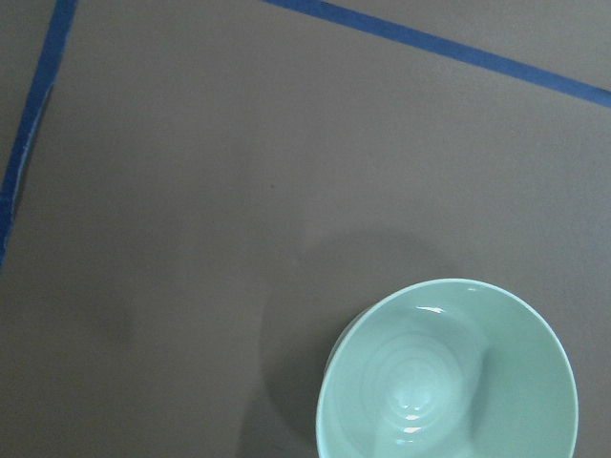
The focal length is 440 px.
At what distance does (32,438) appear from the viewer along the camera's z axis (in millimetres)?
203

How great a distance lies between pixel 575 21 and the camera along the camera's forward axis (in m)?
0.262

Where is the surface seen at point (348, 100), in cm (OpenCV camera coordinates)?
(2.3, -7.0, 23.7)

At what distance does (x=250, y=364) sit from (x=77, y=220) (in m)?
0.109

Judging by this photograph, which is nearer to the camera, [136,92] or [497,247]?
[136,92]

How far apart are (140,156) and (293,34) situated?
0.333ft

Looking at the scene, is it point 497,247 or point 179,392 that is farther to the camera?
point 497,247

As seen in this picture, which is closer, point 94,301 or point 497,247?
point 94,301

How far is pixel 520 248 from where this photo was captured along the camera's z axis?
24.8 cm

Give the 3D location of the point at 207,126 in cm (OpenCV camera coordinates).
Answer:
(-5.0, -5.3, 22.5)

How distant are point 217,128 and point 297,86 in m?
0.048

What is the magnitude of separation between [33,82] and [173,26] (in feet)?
0.237

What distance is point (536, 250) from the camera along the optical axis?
0.817ft

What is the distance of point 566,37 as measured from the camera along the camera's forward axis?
10.25 inches

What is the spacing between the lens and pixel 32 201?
8.26 inches

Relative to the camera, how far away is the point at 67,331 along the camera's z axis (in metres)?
0.209

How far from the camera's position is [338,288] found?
0.230 metres

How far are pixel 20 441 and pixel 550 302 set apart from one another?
0.912 ft

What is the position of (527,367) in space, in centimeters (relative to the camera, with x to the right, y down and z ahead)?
(10.7, 6.6, 21.4)

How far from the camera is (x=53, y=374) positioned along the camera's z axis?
0.207 m

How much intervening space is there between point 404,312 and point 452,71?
136mm
